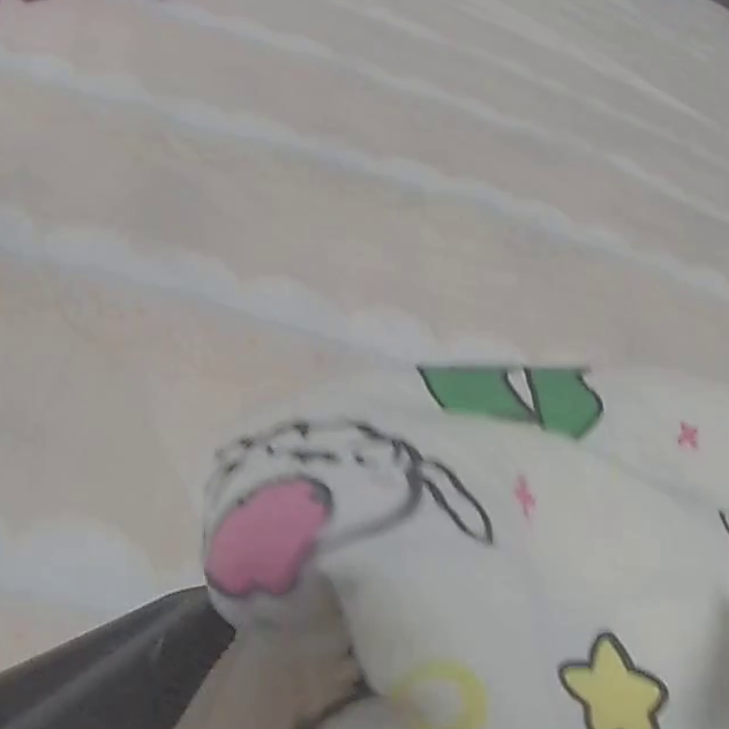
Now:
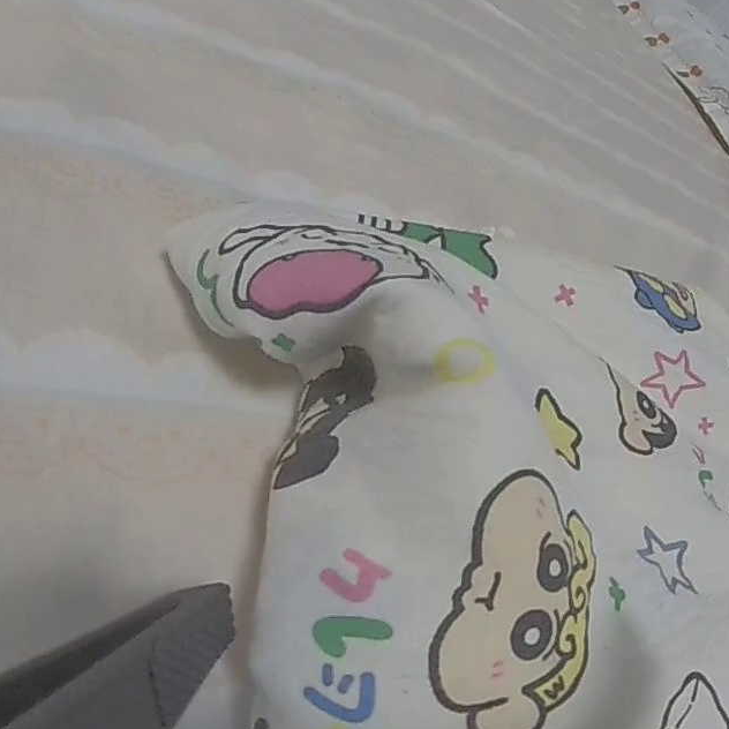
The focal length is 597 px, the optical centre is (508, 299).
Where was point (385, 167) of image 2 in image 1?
[521, 298]
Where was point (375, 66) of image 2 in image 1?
[521, 172]
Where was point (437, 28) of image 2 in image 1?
[601, 123]
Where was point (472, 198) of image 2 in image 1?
[631, 329]
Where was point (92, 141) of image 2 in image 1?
[153, 278]
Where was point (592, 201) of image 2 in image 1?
out of view
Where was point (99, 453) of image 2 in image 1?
hidden
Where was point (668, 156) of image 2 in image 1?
out of view
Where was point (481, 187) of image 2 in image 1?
[645, 315]
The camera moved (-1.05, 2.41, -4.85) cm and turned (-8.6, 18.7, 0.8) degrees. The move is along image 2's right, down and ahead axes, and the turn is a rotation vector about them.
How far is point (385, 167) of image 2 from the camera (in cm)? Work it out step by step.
In image 1: (521, 298)
Lens distortion: small
With the camera's turn undone = (521, 298) rotated by (8.6, -18.7, -0.8) degrees = (318, 206)
Parallax in x = 318 − 385 = -67 px
Pixels from centre = 318 − 508 = -190 px
Depth = (focal length × move right − pixels from centre × move ahead) / parallax = (597 × (-1.05) − (-190) × (-4.85)) / (-67) = (-626.85 − 921.5) / (-67) = -1548.35 / (-67) = 23.1 cm
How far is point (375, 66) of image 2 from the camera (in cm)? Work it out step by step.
In image 1: (521, 172)
Lens distortion: too large to triangulate
Estimated depth ≈ 28.3 cm
